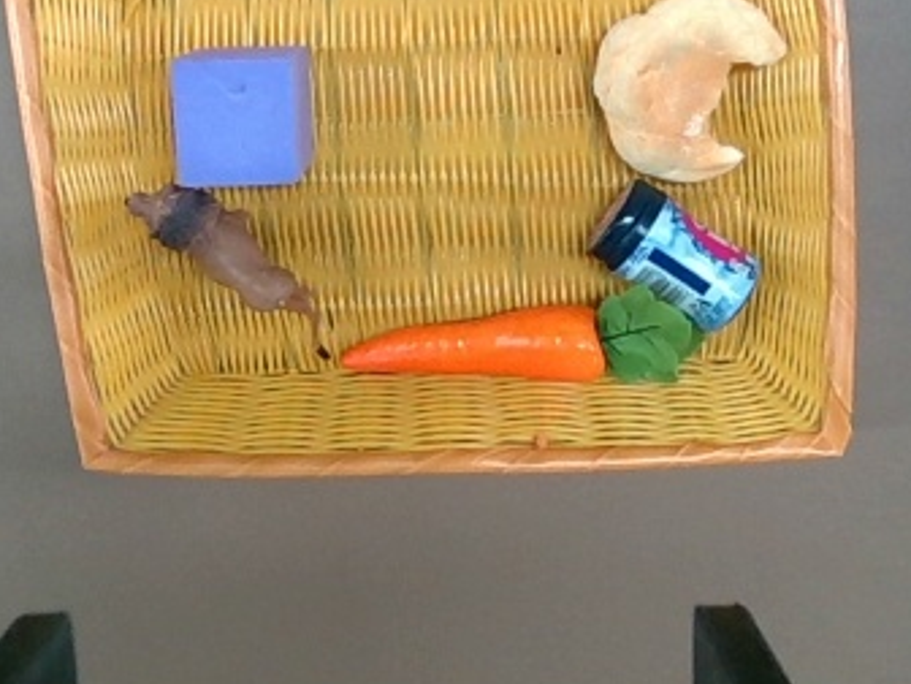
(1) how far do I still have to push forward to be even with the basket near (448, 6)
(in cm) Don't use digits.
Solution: Forty centimetres
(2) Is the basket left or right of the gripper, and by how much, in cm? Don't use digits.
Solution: Right one centimetre
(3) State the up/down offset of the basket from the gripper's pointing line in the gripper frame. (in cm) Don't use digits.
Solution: Up fourteen centimetres
